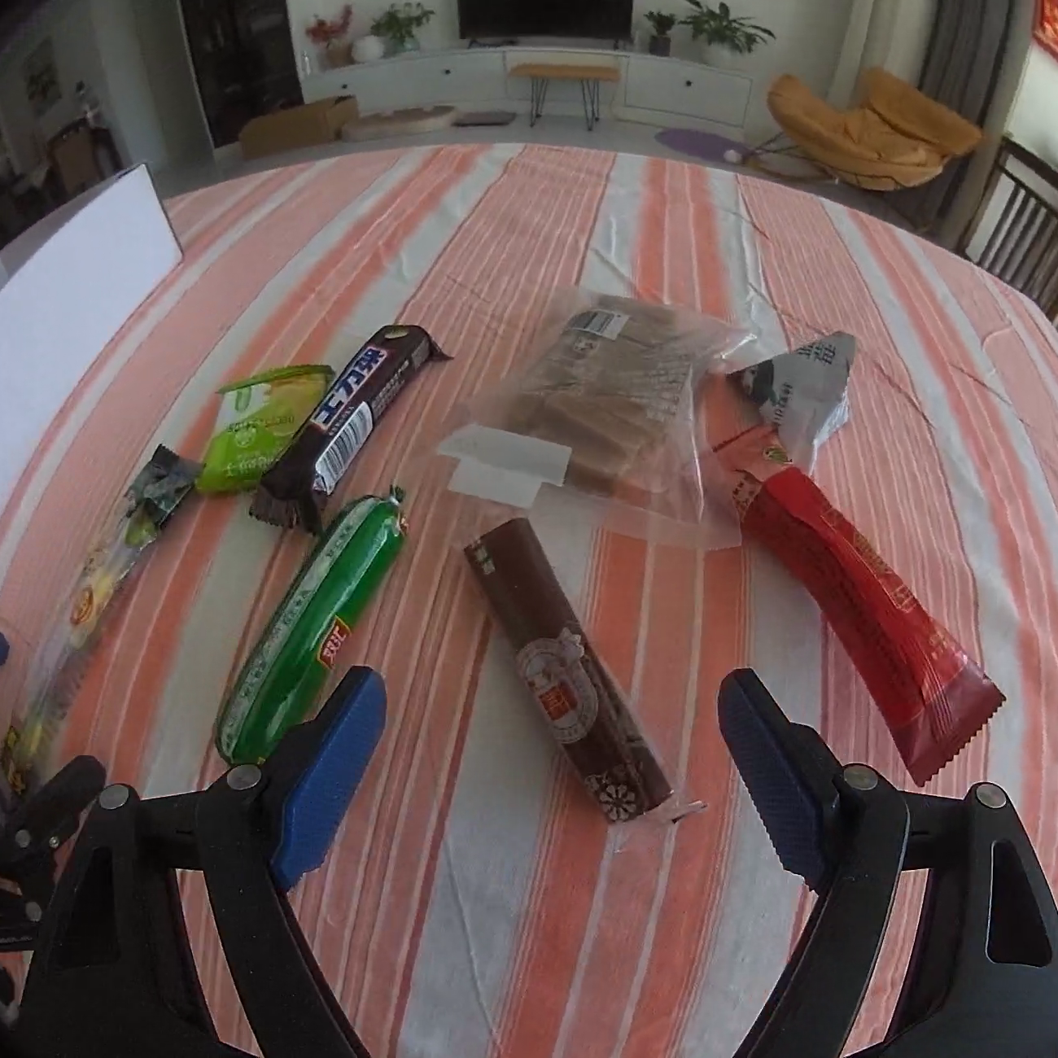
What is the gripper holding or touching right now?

It isn't holding anything.

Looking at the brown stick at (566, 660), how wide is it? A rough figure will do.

about 20 millimetres

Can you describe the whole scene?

Several packaged items that look like snacks, in green, brown, red, silver and clear wrappers, lie on a table covered with a striped cloth. A black gripper with blue pads reaches in from the bottom of the view. Behind the table is a living room with a white cabinet, potted plants, a dark screen and a tan chair.

